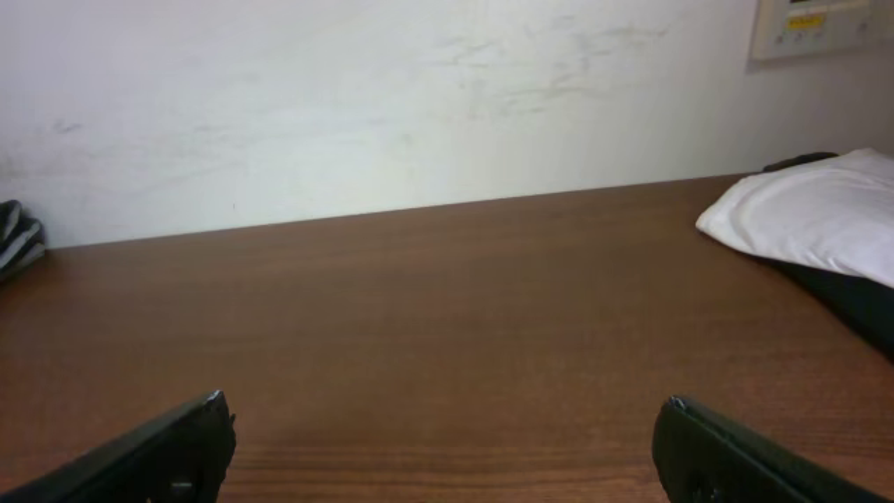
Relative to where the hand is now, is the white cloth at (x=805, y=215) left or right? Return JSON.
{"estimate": "right"}
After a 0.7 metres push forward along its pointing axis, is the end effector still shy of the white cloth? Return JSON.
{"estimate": false}
